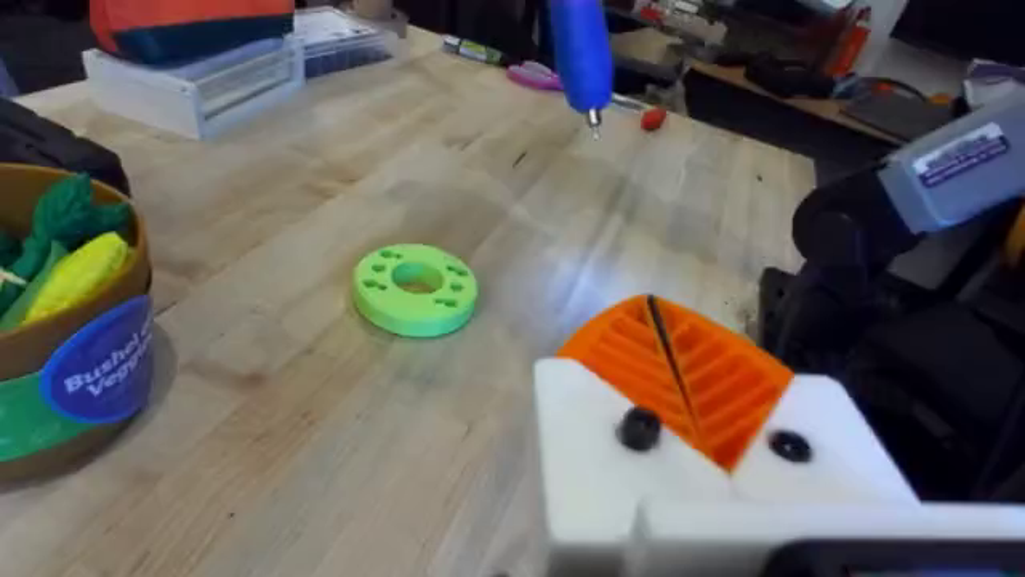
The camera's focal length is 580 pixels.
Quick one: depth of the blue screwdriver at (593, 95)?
Depth: 44.3 centimeters.
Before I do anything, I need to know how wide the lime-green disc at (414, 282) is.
8.5 centimeters, roughly.
